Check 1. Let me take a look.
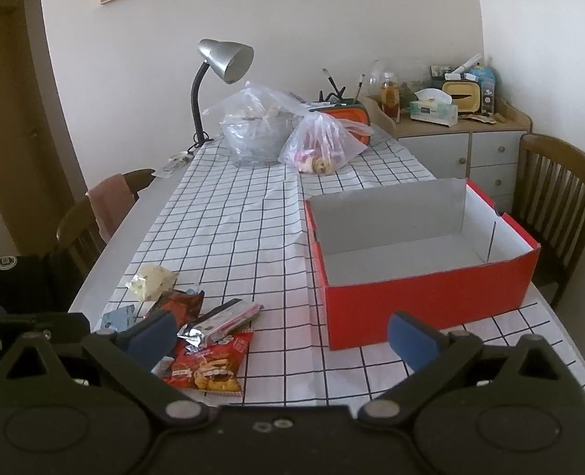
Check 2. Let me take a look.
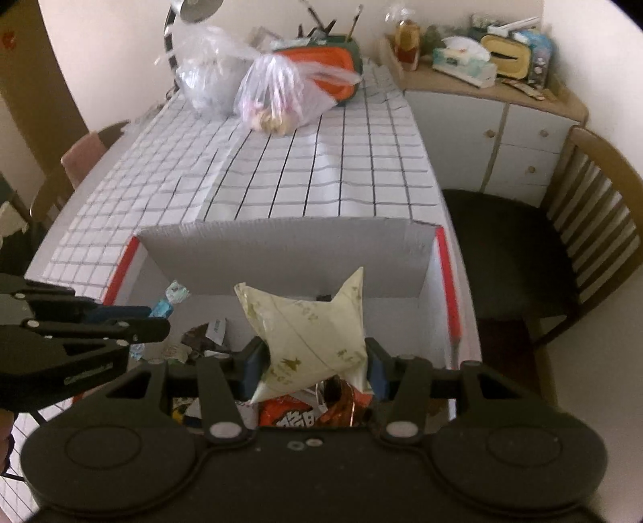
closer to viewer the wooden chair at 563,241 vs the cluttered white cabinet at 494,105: The cluttered white cabinet
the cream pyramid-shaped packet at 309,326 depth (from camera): 5.0 inches
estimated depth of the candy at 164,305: 7.9 inches
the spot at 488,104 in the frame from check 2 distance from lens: 22.7 inches
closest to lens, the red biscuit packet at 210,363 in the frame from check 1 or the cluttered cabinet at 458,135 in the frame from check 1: The red biscuit packet
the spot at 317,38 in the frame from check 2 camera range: 18.8 inches
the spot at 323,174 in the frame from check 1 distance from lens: 33.3 inches
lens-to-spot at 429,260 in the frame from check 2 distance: 9.8 inches
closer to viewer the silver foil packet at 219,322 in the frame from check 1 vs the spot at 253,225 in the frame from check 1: The silver foil packet at 219,322 in the frame from check 1
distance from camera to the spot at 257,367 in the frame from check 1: 15.1 inches
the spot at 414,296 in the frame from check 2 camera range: 11.7 inches
